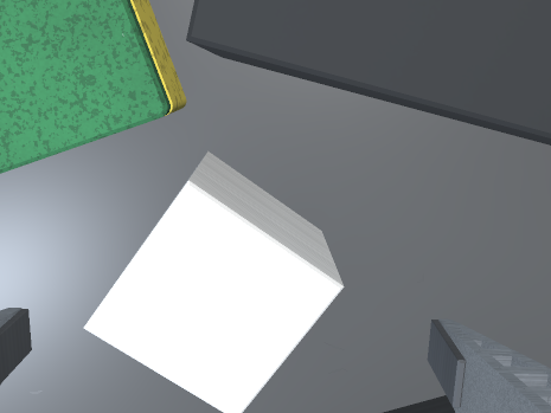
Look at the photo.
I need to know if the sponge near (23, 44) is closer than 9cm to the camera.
No
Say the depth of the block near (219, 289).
About 12.1cm
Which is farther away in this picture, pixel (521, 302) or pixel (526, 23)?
Pixel (521, 302)
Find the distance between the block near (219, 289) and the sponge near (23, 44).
About 7.5cm
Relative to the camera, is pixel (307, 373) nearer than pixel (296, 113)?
No
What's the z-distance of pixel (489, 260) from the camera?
About 17.1cm
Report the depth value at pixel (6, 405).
About 18.0cm
